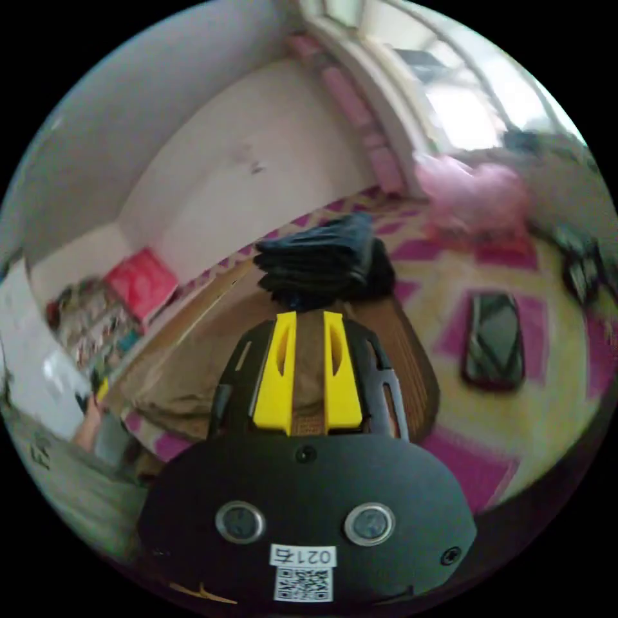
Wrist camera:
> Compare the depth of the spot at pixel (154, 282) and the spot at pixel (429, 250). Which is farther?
spot at pixel (154, 282)
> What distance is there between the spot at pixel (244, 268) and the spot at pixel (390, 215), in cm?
139
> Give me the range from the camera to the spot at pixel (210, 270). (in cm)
239
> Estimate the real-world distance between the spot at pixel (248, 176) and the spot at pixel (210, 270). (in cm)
140
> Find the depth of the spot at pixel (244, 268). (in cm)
173
